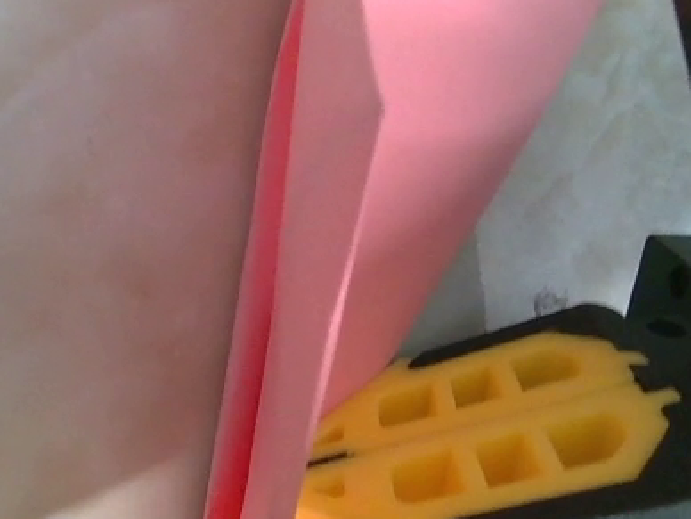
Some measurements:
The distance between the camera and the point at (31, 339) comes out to 8.9cm.
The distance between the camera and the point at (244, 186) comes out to 10.9cm.
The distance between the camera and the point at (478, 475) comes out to 10.2cm.
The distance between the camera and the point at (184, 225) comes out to 10.2cm.
